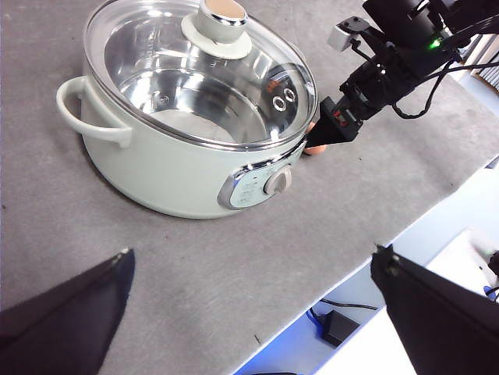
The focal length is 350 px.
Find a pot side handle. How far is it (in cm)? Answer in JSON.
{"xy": [76, 86], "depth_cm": 30.7}
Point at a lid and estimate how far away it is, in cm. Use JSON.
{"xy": [203, 73], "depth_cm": 44.9}
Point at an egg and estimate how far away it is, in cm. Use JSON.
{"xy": [316, 150], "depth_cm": 53.7}
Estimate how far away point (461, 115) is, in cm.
80.4
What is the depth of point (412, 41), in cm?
37.1
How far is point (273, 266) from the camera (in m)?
0.410
